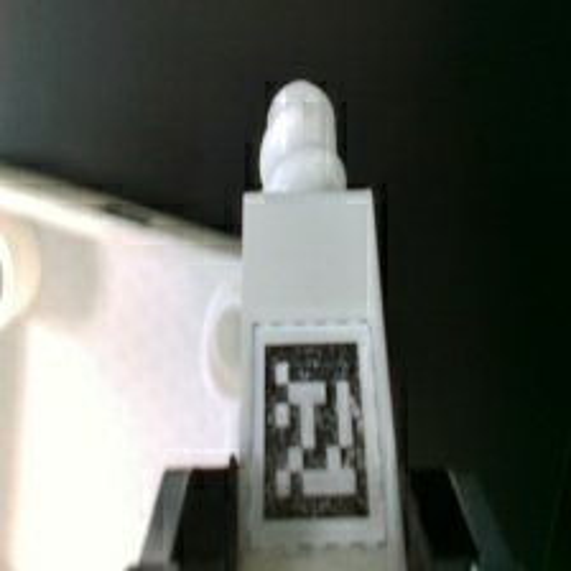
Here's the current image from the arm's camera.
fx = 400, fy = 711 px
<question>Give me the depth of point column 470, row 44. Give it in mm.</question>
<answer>It's roughly 207 mm from the lens.</answer>
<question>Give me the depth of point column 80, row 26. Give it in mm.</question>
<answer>It's roughly 192 mm from the lens.</answer>
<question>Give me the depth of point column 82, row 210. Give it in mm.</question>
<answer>It's roughly 189 mm from the lens.</answer>
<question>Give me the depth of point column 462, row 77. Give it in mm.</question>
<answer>It's roughly 209 mm from the lens.</answer>
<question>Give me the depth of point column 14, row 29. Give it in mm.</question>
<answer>It's roughly 190 mm from the lens.</answer>
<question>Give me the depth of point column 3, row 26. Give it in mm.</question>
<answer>It's roughly 190 mm from the lens.</answer>
